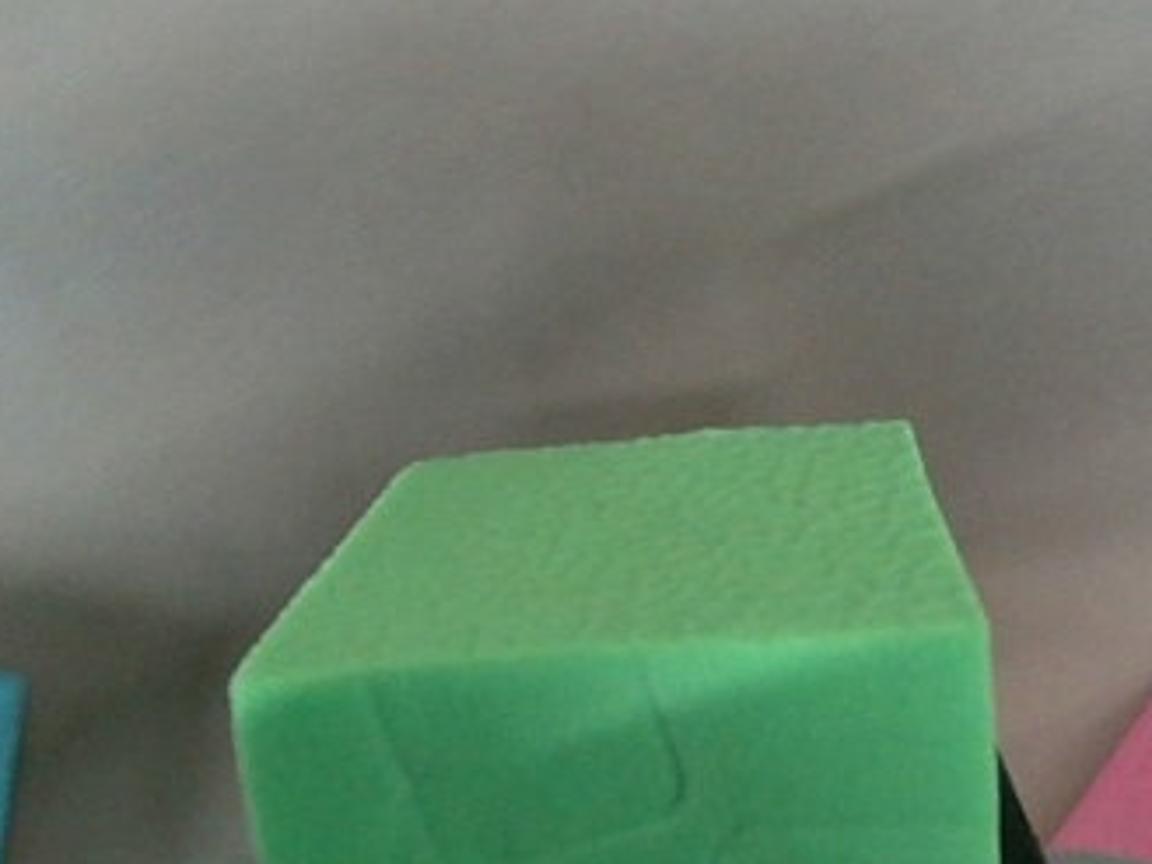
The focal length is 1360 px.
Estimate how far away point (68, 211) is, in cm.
21.4
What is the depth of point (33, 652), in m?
0.235
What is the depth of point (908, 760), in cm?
10.7
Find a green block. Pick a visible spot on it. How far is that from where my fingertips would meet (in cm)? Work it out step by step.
Where the fingertips would meet: pixel (679, 764), depth ≈ 16.4 cm
Green block: pixel (614, 736), depth ≈ 10.6 cm
Ahead = object depth − fingertip depth = 10.6 − 16.4 = -5.8 cm
Right of the fingertips ≈ -0.1 cm
Down from the fingertips ≈ -2.3 cm
Straight-line distance = √(ahead² + right² + down²) = √((-5.8)² + (-0.1)² + (-2.3)²) = 6.2 cm
